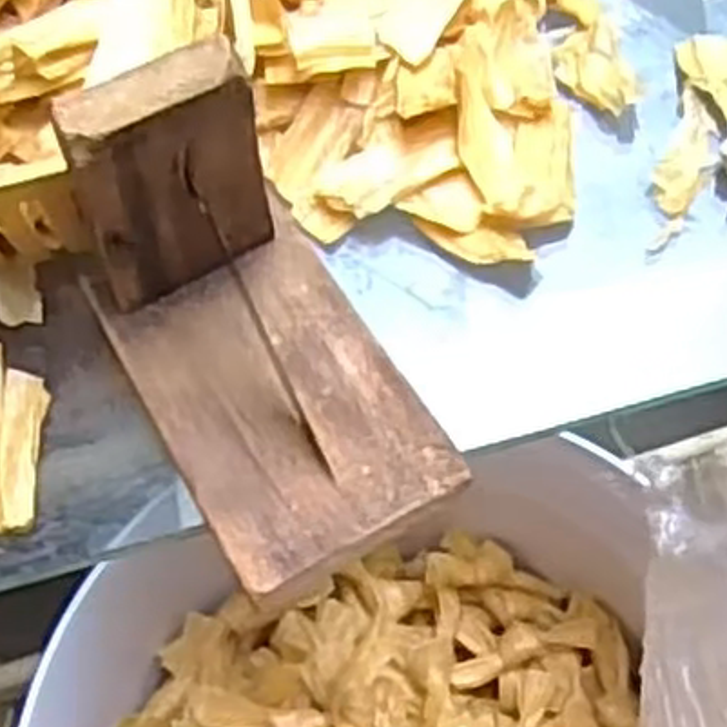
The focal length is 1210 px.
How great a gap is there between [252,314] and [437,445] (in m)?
0.078

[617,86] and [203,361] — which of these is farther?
[617,86]

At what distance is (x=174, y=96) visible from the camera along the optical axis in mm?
334

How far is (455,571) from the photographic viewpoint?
1.990 ft

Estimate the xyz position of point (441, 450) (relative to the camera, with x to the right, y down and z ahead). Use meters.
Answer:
(0.025, 0.028, 0.393)

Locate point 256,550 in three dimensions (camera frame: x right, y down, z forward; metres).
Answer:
(-0.032, 0.057, 0.379)

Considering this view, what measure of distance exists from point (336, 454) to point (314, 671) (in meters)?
0.177

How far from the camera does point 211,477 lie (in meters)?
0.391

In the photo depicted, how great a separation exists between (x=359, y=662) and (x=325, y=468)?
17.1 centimetres

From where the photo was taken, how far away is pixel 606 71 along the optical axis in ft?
1.541

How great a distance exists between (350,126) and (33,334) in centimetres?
13.8

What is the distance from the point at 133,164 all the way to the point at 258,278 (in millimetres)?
87

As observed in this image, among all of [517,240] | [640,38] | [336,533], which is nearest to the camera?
[336,533]

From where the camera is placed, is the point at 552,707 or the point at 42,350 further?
the point at 552,707

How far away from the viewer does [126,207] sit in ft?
1.184

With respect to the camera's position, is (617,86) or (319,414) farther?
(617,86)

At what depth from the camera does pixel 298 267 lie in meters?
0.423

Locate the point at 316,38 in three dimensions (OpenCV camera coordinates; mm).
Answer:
(-18, -122, 452)

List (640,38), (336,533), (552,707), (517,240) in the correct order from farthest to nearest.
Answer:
(552,707), (640,38), (517,240), (336,533)

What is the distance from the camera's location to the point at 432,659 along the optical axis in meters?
0.590

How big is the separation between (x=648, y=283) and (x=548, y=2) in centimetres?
12.8

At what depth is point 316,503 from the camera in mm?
384

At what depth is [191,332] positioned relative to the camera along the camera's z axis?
0.415 metres
